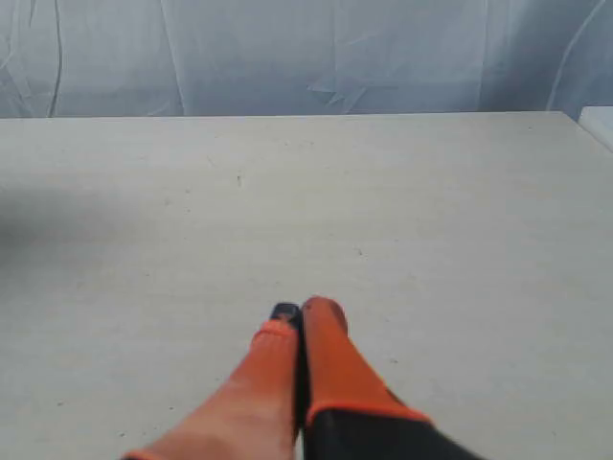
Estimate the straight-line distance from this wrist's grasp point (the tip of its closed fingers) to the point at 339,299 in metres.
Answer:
0.27

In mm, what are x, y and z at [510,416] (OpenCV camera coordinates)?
(128, 129, 299)

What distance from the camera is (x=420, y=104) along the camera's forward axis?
0.74m

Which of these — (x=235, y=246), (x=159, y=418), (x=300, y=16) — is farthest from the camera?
(x=300, y=16)

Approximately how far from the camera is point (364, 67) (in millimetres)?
713

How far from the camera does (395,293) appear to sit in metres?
0.39

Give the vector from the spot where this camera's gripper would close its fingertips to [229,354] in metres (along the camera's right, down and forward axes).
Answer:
(-0.054, 0.072, 0.223)

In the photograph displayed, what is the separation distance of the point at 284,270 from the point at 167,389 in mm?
139

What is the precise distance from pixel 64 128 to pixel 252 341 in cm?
50.0

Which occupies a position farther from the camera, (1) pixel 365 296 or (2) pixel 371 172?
(2) pixel 371 172

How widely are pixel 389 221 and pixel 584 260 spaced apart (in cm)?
17.3

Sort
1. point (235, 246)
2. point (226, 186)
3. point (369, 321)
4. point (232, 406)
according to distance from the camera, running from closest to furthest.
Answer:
point (232, 406)
point (369, 321)
point (235, 246)
point (226, 186)

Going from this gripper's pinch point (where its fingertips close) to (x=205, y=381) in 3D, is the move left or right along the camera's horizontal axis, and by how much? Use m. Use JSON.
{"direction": "left", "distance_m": 0.068}

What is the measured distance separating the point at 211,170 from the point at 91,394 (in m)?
0.30

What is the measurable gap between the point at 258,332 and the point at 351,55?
48.5 cm

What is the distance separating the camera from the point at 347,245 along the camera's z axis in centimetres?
44.2

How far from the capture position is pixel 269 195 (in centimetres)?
51.7

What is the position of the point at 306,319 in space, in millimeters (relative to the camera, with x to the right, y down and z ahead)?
(0, 24, 104)

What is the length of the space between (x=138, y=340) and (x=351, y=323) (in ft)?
0.53

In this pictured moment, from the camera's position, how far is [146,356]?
13.48 inches

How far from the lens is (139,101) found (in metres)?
0.75

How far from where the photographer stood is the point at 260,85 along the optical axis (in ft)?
2.40

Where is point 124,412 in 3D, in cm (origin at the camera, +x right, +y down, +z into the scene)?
(-11.6, 13.0, 30.6)

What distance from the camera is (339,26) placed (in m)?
0.68

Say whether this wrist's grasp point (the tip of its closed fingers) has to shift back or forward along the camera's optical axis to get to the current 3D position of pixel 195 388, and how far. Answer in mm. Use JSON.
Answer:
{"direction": "forward", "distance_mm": 199}

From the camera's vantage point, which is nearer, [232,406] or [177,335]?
[232,406]

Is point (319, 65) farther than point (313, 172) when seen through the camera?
Yes
